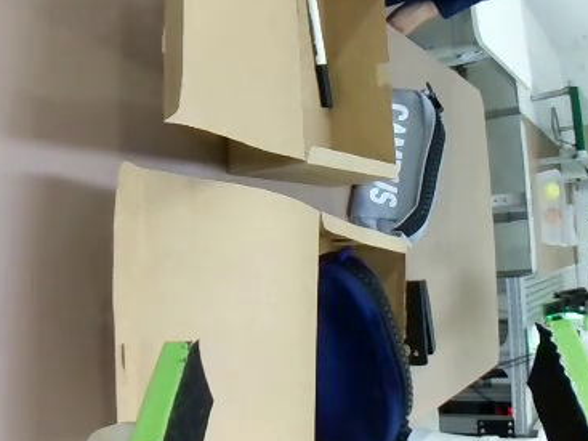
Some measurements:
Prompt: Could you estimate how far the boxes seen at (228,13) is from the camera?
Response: 14.9 inches.

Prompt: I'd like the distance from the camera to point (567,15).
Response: 116.7 inches.

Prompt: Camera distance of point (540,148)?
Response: 83.9 inches.

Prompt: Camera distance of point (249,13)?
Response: 16.0 inches.

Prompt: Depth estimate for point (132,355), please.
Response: 12.6 inches.

